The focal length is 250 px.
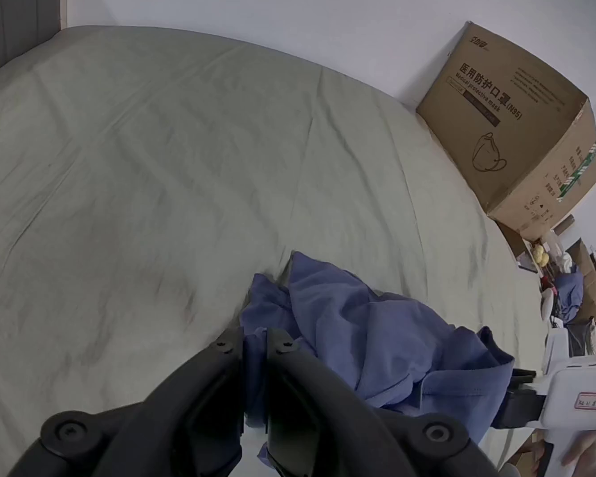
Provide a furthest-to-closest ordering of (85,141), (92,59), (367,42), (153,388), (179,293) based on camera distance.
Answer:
(367,42)
(92,59)
(85,141)
(179,293)
(153,388)

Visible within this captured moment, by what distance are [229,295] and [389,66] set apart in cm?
101.8

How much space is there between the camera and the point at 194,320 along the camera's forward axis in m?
0.189

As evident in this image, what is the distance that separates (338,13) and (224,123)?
696 millimetres

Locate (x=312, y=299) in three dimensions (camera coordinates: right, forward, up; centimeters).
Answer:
(1.3, 20.7, -5.0)

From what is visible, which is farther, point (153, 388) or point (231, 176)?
point (231, 176)

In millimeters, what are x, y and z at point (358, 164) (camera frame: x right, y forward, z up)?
(108, 425, 127)

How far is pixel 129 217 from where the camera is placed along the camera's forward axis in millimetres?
207

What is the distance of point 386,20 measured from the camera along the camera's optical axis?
64.5 centimetres

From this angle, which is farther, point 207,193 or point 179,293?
point 207,193

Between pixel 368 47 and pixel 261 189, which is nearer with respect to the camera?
pixel 261 189

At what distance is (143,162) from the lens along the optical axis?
247mm

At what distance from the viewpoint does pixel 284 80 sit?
53.5cm

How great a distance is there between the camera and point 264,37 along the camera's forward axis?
0.677m

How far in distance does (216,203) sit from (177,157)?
84 mm

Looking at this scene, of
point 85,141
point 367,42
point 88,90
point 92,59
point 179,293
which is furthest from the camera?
point 367,42

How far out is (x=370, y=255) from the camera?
0.312 metres

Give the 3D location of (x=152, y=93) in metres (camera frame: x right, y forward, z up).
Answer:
(-0.236, 0.326, 0.244)

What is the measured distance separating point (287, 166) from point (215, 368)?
0.992 ft

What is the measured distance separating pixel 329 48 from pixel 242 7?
339 millimetres

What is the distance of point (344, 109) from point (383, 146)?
135 mm

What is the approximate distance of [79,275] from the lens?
0.159m

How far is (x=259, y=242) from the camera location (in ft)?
0.840
